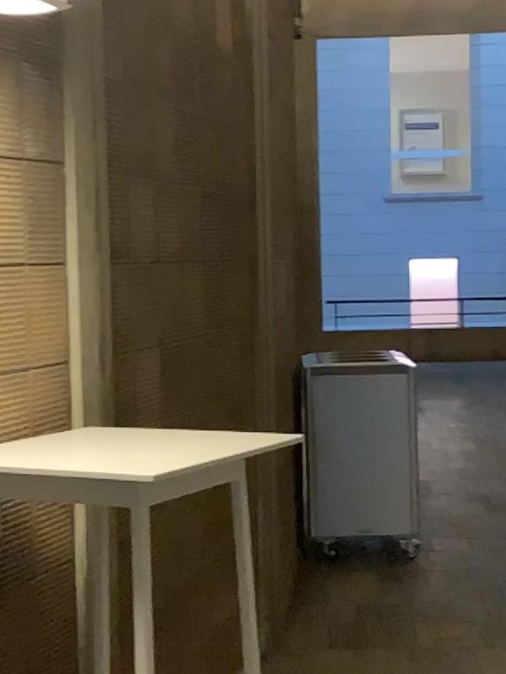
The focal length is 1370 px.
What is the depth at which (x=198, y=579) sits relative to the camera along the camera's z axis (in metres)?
4.46

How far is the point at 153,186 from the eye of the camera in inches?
168

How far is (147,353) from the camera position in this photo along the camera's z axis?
13.8 feet

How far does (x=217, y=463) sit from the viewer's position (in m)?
2.90

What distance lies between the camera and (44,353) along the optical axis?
3431mm
